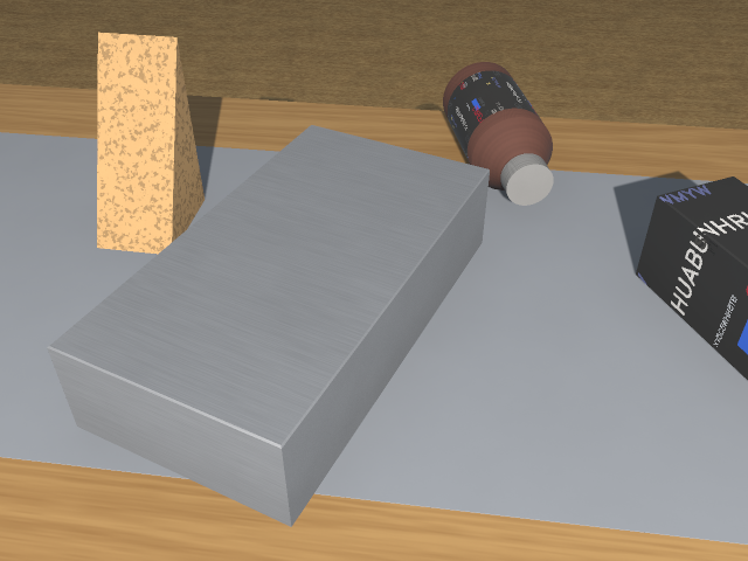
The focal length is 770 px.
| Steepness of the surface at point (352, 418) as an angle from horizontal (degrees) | 90 |
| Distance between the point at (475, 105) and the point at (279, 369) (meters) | 0.270 |
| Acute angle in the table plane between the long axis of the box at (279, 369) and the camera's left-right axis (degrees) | 63 |
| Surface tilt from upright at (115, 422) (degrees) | 0 |
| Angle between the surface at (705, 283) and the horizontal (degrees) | 90 |
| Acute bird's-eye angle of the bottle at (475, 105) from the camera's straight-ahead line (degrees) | 9 |
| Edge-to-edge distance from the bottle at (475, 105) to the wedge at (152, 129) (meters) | 0.176 |
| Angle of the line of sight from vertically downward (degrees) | 50 |
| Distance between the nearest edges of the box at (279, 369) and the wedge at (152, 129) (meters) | 0.045 |
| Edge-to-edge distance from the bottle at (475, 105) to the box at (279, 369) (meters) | 0.026 |
